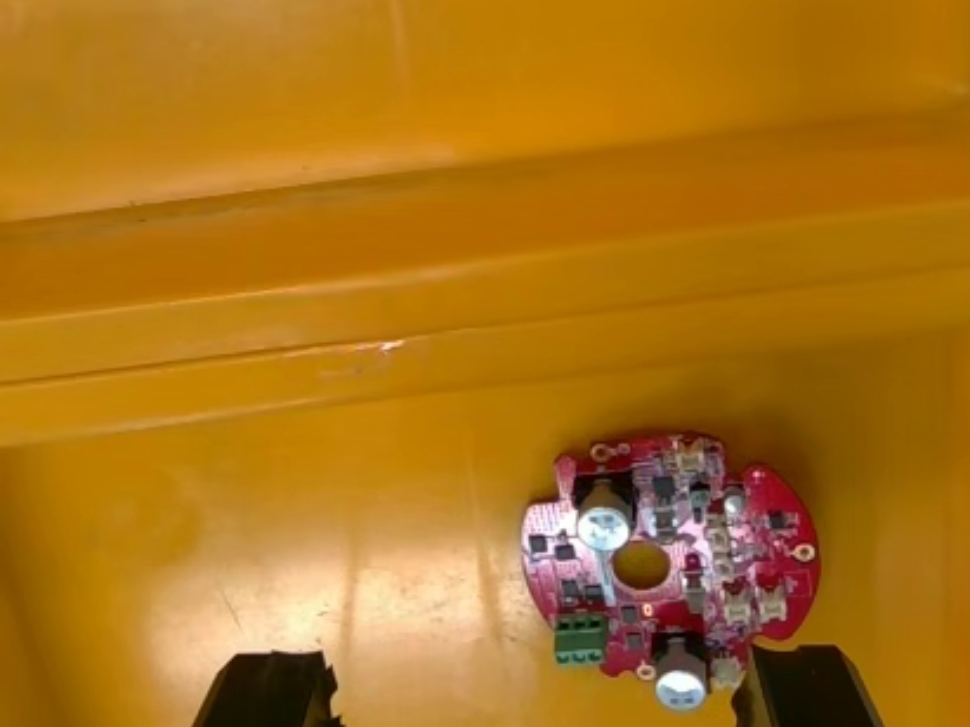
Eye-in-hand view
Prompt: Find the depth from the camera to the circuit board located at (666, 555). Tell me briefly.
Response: Roughly 11.3 in.

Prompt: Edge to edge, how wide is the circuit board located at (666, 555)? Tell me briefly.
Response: Close to 3.6 in.

